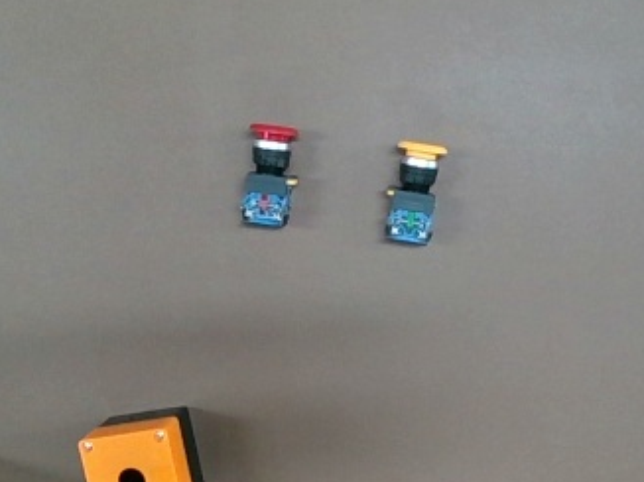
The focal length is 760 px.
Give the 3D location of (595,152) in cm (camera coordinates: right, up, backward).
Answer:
(21.6, 7.0, -59.4)

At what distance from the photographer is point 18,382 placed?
659 mm

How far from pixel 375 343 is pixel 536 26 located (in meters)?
0.280

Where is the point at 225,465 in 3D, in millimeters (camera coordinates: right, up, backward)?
(-82, -193, -646)

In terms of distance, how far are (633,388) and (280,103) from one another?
36.9 centimetres

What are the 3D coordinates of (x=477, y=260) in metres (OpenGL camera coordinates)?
(0.126, -0.016, -0.611)

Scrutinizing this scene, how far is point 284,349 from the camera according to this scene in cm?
63.3

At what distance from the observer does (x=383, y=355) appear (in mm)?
625

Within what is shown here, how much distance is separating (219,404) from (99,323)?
0.120 metres

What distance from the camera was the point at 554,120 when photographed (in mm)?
596

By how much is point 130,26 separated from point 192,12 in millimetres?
50

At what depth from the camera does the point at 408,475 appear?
63.0cm

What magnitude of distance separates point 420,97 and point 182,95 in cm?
18.9

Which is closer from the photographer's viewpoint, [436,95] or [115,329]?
[436,95]

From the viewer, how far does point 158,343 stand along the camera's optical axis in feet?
2.113

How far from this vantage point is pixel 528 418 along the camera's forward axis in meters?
0.615

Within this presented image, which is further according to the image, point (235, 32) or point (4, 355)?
point (4, 355)

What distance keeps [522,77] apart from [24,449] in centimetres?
51.9

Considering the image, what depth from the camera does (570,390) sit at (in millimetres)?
610

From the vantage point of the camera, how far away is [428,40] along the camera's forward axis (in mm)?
602

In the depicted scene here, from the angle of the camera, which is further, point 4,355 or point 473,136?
point 4,355
